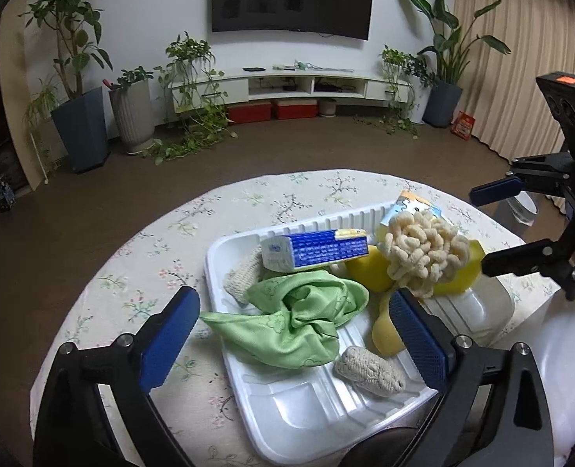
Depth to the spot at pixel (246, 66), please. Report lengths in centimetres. The camera is 151.3 cm from the spot at pixel (246, 66).
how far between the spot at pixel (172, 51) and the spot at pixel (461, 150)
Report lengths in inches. Somewhere around 97.2 in.
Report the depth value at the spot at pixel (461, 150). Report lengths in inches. Depth: 67.3 in.
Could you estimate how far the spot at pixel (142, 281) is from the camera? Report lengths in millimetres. About 211 mm from the camera.
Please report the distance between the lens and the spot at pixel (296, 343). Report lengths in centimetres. About 13.3 cm.
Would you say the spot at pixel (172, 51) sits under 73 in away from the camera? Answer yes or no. Yes.
